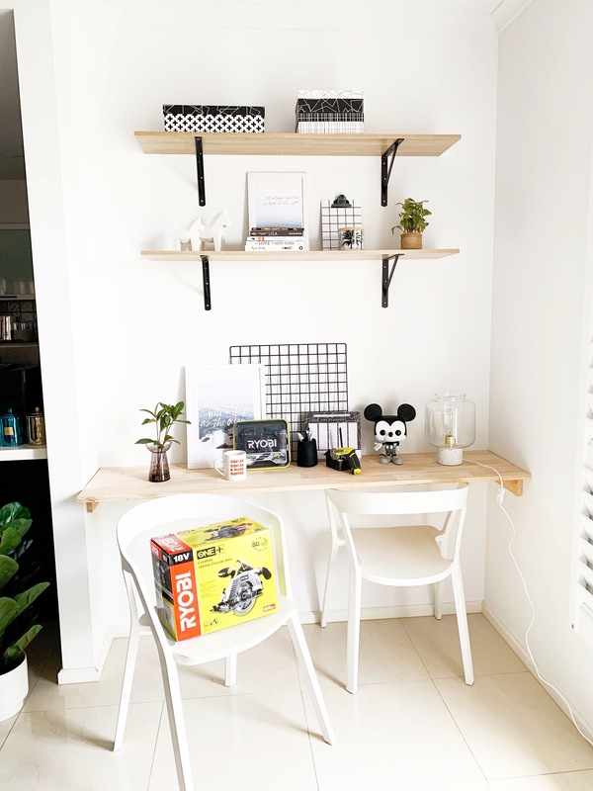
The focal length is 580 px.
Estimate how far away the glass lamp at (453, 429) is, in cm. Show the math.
Endpoints: (449, 393), (449, 465)
Real size ≈ 30.8 cm
Apparent size = 465 - 393 = 72 px
Depth = focal length × real size / apparent size = 580 × 30.8 / 72 = 248.1 cm
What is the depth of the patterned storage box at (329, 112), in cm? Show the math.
Endpoints: (295, 112), (364, 112)
Real size ≈ 26.0 cm
Apparent size = 364 - 295 = 69 px
Depth = focal length × real size / apparent size = 580 × 26.0 / 69 = 218.6 cm
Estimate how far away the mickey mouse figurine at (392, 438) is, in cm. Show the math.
Endpoints: (400, 405), (399, 465)
Real size ≈ 25.0 cm
Apparent size = √((400 - 399)² + (465 - 405)²) = 60 px
Depth = focal length × real size / apparent size = 580 × 25.0 / 60 = 241.7 cm
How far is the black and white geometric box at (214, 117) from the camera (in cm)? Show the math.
Endpoints: (163, 118), (264, 120)
Real size ≈ 37.3 cm
Apparent size = √((264 - 163)² + (120 - 118)²) = 101 px
Depth = focal length × real size / apparent size = 580 × 37.3 / 101 = 214.2 cm
